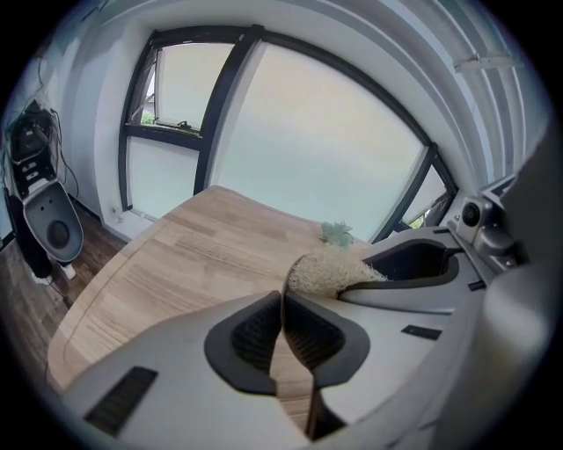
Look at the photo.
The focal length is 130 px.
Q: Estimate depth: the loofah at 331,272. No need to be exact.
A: 3 in
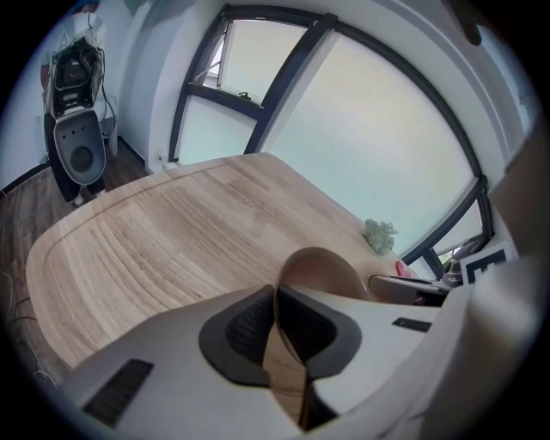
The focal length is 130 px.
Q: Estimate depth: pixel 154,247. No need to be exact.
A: 4 in
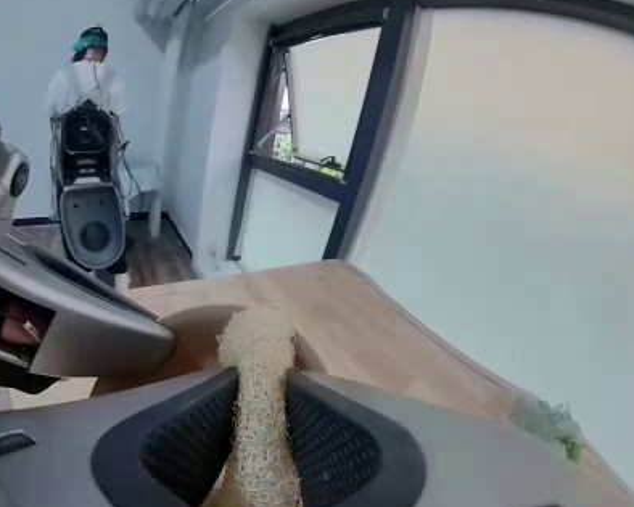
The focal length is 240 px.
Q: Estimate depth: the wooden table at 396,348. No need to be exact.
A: 18 in
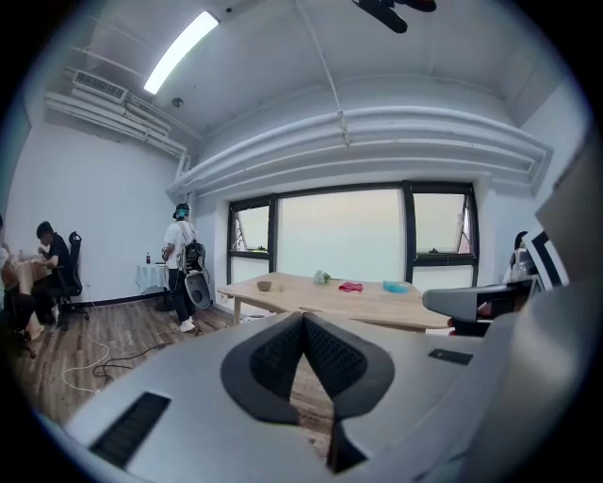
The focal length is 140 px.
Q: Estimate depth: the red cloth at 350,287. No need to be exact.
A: 39 in
